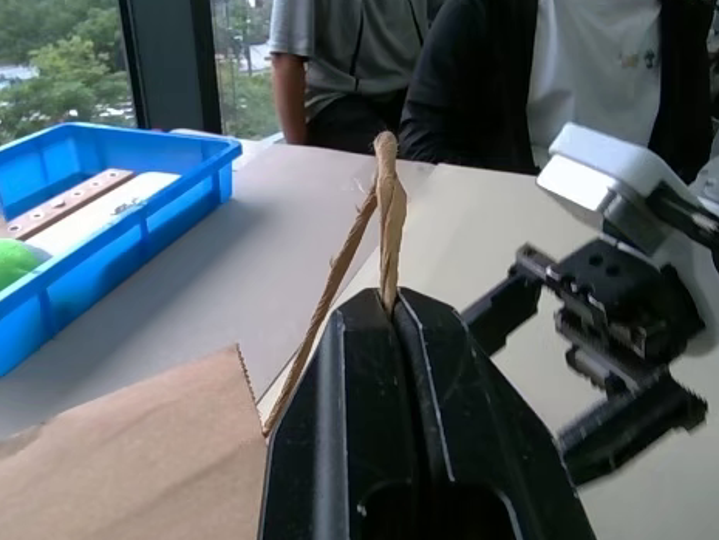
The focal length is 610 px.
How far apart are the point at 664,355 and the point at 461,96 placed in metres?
0.779

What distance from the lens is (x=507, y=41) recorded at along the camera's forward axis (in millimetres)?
944

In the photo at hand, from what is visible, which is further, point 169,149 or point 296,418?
point 169,149

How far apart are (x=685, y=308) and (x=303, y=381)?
20.6cm

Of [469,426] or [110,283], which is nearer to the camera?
[469,426]

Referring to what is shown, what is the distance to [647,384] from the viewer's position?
8.82 inches

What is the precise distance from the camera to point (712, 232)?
0.686 feet

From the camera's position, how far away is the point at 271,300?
47.2 cm

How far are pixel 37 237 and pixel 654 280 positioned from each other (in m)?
0.453

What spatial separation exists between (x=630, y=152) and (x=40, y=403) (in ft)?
1.137

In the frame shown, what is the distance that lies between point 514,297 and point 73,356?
296 millimetres

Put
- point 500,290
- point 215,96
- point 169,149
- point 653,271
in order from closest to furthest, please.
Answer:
point 653,271 → point 500,290 → point 169,149 → point 215,96

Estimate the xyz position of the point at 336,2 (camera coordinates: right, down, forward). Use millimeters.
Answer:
(-51, -563, 1291)

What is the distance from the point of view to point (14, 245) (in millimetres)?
422

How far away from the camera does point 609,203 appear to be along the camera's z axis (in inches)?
8.30

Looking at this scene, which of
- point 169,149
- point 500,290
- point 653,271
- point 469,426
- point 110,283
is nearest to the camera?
point 469,426

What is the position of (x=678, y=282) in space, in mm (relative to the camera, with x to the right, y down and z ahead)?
(119, 5, 234)

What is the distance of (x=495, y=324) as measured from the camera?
0.896 feet

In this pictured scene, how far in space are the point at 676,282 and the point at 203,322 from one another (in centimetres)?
31.7

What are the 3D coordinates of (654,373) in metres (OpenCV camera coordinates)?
(0.109, 0.038, 0.229)

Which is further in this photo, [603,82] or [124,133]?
[603,82]

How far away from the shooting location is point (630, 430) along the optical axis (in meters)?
0.214

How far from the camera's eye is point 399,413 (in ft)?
0.216
